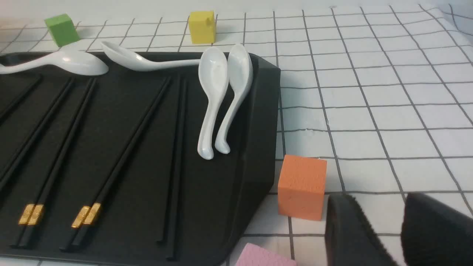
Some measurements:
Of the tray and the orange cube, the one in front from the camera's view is the orange cube.
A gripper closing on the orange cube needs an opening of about 0.036 meters.
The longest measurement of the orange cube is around 0.051 meters.
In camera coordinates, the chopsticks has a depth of 0.347 meters.
